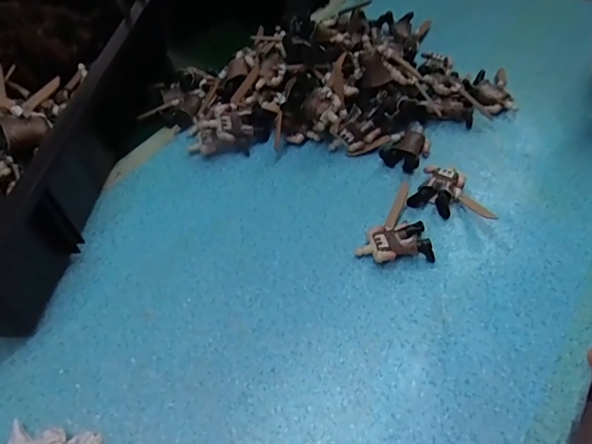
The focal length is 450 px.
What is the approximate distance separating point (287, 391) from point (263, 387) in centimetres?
1.7

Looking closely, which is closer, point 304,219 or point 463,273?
point 463,273

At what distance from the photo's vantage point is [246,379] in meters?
0.316

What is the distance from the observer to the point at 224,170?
0.443m

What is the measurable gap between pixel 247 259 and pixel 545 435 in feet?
0.801

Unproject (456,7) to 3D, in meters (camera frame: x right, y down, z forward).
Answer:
(0.316, -0.421, 0.882)

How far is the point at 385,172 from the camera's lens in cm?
42.9

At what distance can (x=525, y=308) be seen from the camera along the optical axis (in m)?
0.338

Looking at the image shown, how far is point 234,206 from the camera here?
0.417 metres

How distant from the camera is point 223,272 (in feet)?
1.216

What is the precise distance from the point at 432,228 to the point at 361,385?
14.9cm

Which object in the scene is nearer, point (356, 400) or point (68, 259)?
point (356, 400)

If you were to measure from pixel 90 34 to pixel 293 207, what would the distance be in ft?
1.034

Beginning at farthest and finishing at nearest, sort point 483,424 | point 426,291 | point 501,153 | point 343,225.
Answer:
point 501,153
point 343,225
point 426,291
point 483,424

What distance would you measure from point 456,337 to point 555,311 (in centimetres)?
8.1

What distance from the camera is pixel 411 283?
1.169 ft

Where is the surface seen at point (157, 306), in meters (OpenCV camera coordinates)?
(-0.109, 0.067, 0.354)

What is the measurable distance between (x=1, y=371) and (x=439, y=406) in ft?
1.017

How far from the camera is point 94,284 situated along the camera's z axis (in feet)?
1.208

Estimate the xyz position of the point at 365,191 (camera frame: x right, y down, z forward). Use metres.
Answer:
(0.065, -0.028, 0.419)

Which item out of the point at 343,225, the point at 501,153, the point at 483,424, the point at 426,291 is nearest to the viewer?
the point at 483,424

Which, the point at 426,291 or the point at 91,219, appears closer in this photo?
the point at 426,291

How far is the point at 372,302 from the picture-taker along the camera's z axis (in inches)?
13.77
